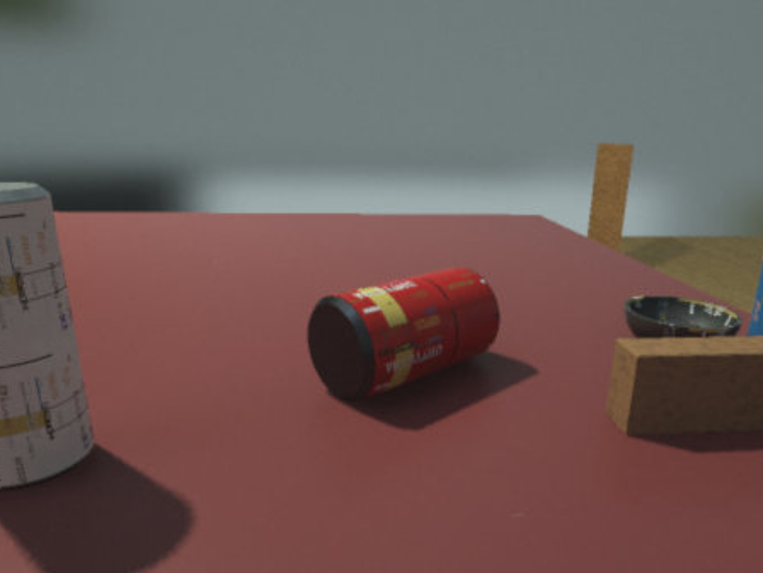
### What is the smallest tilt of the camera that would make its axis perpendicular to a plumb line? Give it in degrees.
16°

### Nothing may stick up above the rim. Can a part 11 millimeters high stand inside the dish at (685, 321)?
yes

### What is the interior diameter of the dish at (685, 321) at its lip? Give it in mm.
81 millimeters

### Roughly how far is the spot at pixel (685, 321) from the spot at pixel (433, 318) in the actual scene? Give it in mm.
261 millimeters

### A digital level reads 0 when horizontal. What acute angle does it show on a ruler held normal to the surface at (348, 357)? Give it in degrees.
0°

